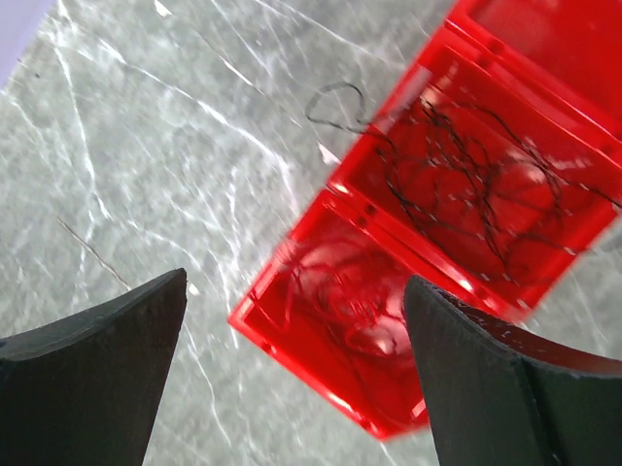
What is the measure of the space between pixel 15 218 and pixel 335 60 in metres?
0.351

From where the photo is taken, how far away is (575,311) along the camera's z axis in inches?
12.15

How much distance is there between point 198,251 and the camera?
0.354 m

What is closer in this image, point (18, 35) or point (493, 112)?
point (493, 112)

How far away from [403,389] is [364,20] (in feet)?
1.011

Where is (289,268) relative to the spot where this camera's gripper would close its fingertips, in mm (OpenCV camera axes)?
(-9, 6, 121)

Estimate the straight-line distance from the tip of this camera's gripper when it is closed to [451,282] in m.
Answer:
0.137

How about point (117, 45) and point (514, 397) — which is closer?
point (514, 397)

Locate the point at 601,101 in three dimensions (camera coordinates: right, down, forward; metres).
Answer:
(0.220, -0.101, 0.284)

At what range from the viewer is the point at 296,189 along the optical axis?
1.088ft

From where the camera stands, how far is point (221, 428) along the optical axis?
0.376 meters

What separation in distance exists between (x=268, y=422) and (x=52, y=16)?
0.430 m

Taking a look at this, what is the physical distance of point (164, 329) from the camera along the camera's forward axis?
0.126m

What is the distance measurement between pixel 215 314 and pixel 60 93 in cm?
25.4

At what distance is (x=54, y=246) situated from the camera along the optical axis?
378 millimetres

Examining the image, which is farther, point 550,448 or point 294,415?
point 294,415

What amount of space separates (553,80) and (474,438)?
0.218m

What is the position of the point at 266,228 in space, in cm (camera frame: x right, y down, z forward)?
(-3.8, -0.6, 34.1)

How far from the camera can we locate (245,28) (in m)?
0.320

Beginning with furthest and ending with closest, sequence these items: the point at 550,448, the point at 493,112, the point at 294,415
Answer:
the point at 294,415
the point at 493,112
the point at 550,448

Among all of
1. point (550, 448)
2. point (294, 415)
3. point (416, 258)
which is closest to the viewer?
point (550, 448)

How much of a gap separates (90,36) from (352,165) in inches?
11.09

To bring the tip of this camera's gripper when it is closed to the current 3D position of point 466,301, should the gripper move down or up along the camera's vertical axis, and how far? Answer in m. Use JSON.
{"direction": "down", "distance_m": 0.025}

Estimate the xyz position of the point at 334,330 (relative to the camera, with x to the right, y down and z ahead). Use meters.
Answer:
(0.022, 0.085, 0.340)

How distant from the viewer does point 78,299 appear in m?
0.382

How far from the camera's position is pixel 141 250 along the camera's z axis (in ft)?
1.192

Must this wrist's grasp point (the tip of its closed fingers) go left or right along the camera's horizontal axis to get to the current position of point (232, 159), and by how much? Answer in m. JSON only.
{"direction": "left", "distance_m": 0.062}
